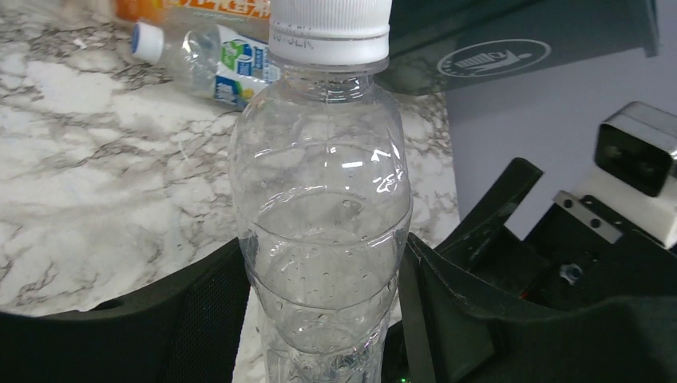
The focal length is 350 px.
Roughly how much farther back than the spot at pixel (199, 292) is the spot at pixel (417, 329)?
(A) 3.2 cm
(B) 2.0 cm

B

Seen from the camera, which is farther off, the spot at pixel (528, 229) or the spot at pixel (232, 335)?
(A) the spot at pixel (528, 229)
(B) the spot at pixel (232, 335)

A

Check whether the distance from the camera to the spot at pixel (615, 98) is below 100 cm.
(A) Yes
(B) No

A

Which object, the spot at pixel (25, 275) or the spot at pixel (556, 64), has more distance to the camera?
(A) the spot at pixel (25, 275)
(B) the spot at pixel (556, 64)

B

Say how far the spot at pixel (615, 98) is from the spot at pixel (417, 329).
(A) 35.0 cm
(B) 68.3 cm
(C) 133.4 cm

B

